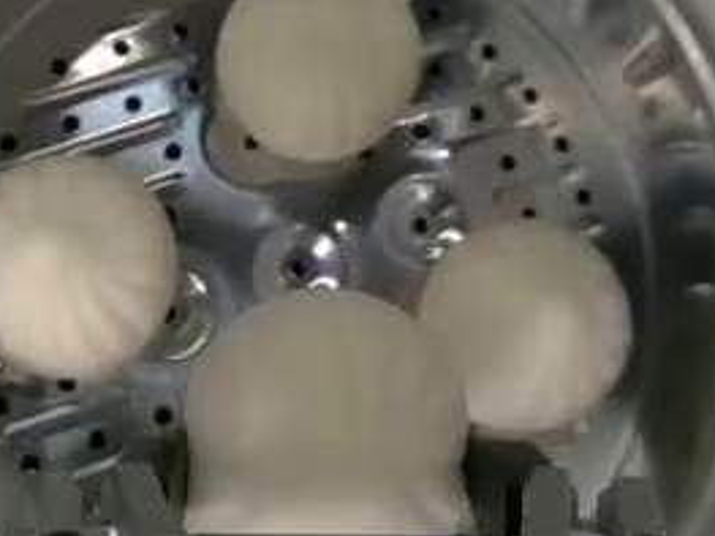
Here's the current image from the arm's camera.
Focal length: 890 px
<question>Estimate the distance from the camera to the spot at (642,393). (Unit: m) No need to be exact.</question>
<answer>0.33m.</answer>
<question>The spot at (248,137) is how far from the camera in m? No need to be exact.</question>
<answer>0.34m.</answer>
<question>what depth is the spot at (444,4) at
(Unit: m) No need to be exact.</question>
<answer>0.36m.</answer>
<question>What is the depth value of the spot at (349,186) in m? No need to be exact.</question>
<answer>0.35m.</answer>
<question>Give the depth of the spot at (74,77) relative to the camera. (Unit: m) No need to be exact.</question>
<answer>0.33m.</answer>
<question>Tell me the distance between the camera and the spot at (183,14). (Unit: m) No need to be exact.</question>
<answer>0.35m.</answer>
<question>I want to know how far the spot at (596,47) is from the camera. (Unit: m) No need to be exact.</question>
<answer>0.34m.</answer>
